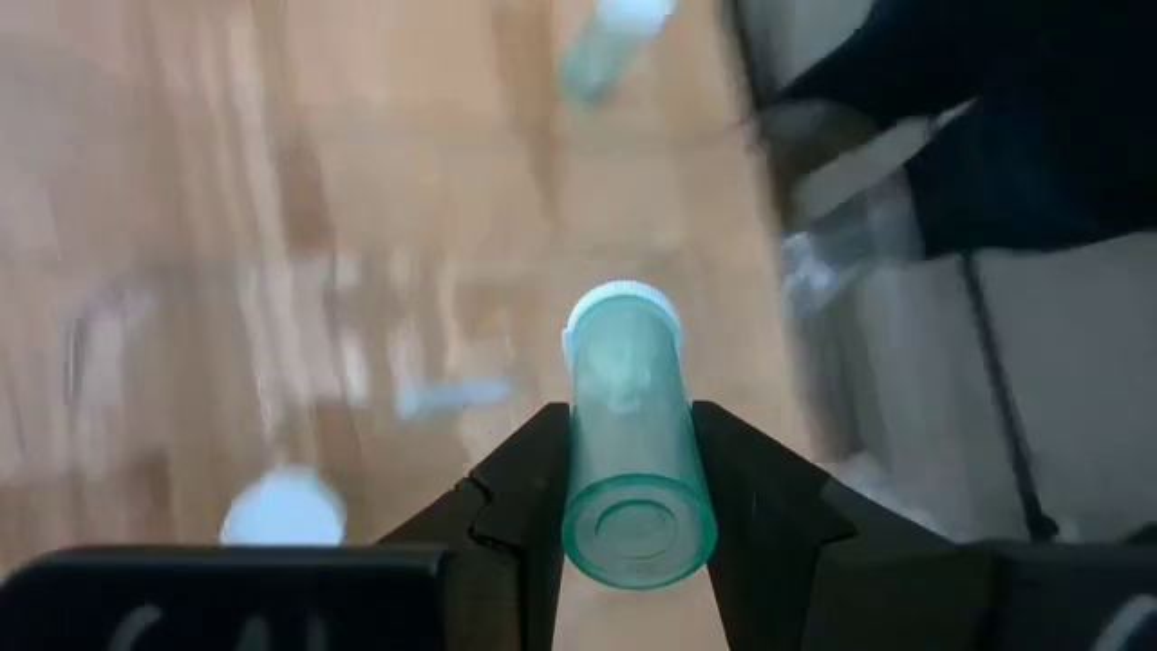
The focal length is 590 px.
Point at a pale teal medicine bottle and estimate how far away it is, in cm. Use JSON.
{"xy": [631, 434], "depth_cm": 8.8}
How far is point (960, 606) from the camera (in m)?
0.04
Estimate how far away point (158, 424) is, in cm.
18.6
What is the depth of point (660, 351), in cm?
11.1
